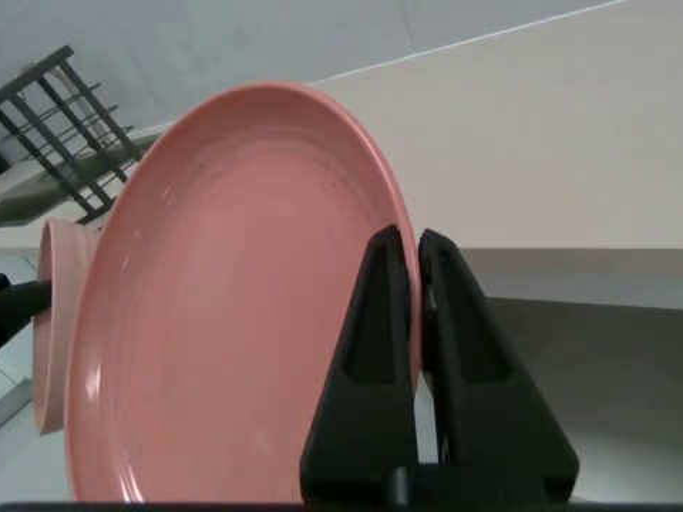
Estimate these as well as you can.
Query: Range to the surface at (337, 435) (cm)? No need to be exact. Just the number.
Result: 7
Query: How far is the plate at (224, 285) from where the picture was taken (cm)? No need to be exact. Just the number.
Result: 17
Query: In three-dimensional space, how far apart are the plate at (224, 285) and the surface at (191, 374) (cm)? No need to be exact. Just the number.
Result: 4
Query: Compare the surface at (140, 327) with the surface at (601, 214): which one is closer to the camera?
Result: surface at (140, 327)
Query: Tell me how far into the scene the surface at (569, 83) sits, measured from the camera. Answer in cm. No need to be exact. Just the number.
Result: 43
